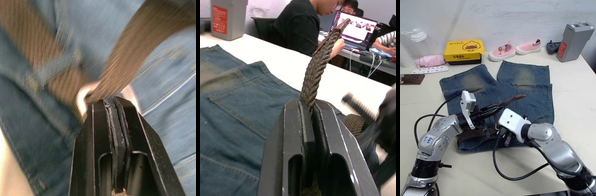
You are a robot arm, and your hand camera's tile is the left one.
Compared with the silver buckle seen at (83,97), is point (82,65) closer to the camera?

No.

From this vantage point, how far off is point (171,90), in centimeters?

16.5 centimeters or so.

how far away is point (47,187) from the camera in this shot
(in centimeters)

Somewhere near 11.9 centimeters.

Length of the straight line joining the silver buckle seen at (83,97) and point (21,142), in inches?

About 2.6 inches apart.

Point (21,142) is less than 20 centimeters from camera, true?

Yes.

